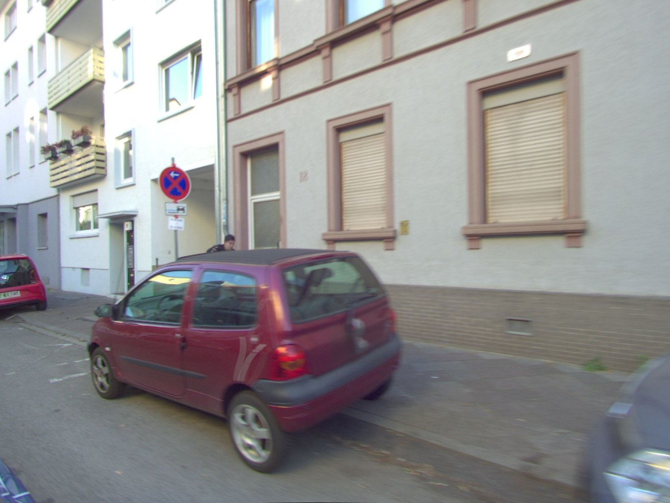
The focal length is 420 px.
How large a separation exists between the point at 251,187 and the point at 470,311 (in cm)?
523

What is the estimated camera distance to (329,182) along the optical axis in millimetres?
7122

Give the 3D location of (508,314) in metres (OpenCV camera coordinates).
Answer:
(2.13, 0.75, 5.21)

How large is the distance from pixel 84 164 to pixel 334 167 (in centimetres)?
1182

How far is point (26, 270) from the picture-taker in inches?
394

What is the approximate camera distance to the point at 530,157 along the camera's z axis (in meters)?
5.38

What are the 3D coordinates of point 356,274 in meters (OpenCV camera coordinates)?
(0.17, 0.17, 3.34)

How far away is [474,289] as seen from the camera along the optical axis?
18.1ft

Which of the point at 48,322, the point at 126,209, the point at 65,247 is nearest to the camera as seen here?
the point at 48,322

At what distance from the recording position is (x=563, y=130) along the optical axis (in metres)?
5.15

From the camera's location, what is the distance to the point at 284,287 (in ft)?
13.4

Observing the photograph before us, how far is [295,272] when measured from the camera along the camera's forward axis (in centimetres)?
293

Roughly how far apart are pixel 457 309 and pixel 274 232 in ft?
14.4

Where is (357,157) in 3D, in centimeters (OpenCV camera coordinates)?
(38, -152, 697)

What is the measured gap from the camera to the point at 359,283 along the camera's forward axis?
132 inches

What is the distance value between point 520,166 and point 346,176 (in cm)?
275

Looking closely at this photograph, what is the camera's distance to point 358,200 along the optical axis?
22.9 ft

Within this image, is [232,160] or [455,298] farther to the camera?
[232,160]

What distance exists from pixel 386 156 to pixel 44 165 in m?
15.7

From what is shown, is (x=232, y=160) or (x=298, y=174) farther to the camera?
(x=232, y=160)

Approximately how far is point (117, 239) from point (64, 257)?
159 inches

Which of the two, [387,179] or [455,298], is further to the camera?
[387,179]

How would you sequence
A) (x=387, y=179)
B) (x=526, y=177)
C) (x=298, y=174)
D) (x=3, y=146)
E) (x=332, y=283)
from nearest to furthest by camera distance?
(x=332, y=283)
(x=526, y=177)
(x=387, y=179)
(x=298, y=174)
(x=3, y=146)
